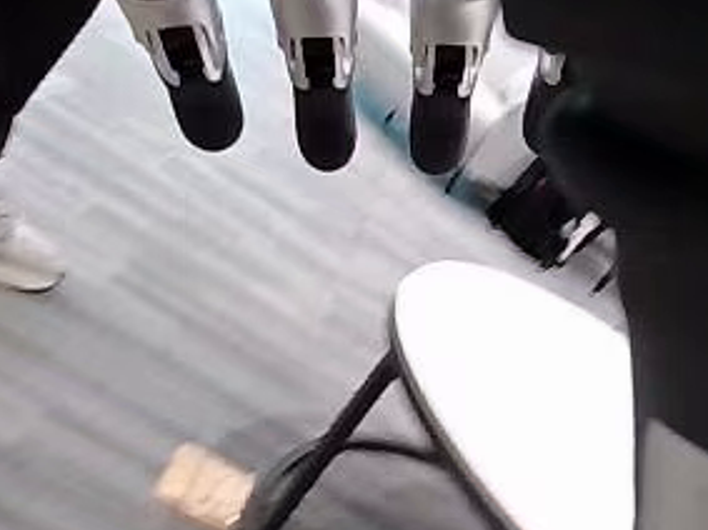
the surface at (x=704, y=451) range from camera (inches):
3
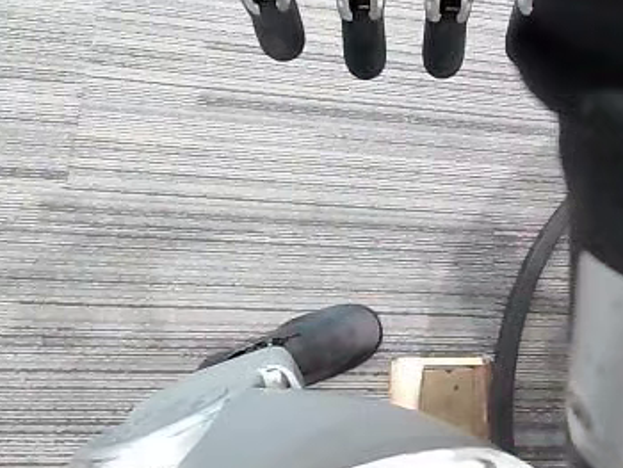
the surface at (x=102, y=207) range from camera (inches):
24
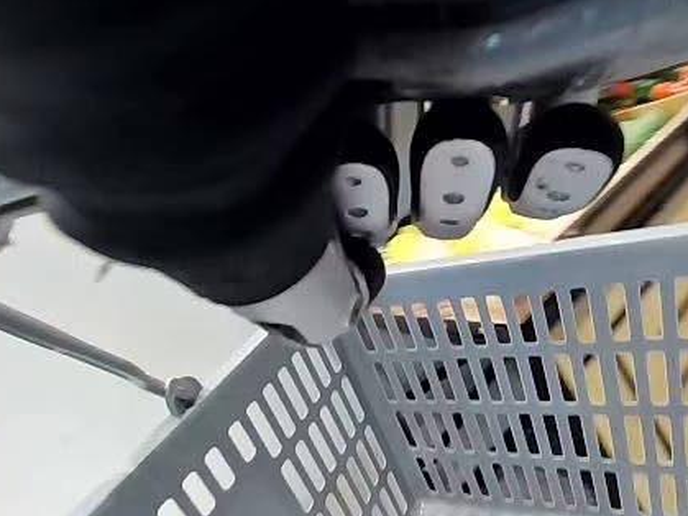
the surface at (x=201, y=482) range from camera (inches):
9
